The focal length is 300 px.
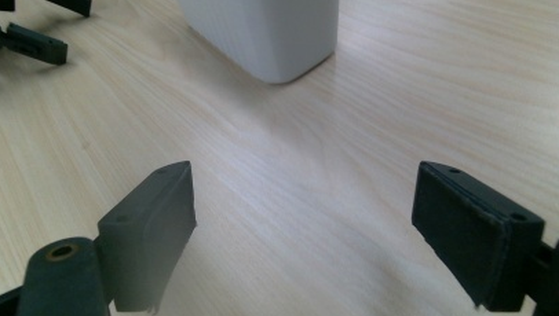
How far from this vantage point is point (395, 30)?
0.226 m

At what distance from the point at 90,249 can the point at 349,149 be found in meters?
0.140

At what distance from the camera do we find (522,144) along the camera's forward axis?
159 mm

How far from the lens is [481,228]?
0.069 metres

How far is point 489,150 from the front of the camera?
160mm

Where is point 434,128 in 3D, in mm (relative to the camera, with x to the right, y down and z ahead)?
(89, -17, 173)

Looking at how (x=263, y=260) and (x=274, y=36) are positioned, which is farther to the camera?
(x=274, y=36)

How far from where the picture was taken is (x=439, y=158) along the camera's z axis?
0.531ft

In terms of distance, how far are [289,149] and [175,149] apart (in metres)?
0.075

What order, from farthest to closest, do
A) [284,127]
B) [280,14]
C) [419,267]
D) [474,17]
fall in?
1. [474,17]
2. [284,127]
3. [280,14]
4. [419,267]

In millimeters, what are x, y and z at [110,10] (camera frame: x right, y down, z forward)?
(-181, -159, 318)

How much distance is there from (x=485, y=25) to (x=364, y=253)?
19.2 cm

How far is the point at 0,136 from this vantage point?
228 millimetres

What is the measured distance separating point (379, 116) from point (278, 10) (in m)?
0.085

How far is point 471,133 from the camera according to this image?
16.7 cm

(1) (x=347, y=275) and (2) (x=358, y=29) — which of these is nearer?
(1) (x=347, y=275)

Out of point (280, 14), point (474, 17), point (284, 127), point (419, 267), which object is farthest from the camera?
point (474, 17)

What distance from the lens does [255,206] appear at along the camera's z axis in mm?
162

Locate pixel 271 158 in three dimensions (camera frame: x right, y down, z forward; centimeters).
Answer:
(-0.5, 0.0, 17.8)

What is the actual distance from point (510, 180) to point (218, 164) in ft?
0.512

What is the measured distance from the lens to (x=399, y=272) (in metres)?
0.134

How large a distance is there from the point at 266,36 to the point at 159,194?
12.8 centimetres

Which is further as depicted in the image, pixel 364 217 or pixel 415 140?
pixel 415 140
